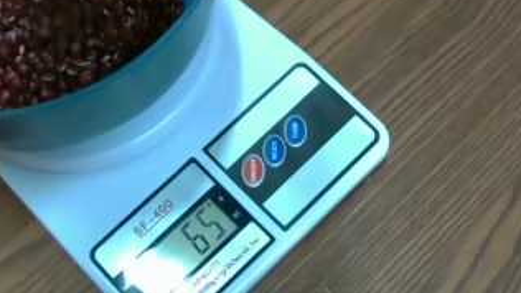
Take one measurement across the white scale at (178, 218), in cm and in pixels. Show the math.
True size ≈ 15.1 cm
Edges: (70, 253), (298, 48)
Size in the image = √((298 - 70)² + (253 - 48)²) = 307 px
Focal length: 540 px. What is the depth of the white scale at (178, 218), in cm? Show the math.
Depth = focal length · true size / size in the image = 540 · 15.1 / 307 = 26.6 cm
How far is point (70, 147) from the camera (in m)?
0.234
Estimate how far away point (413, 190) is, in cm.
26.4
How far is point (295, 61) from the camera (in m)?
0.267
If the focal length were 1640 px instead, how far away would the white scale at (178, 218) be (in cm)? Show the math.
Depth = focal length · true size / size in the image = 1640 · 15.1 / 307 = 80.7 cm
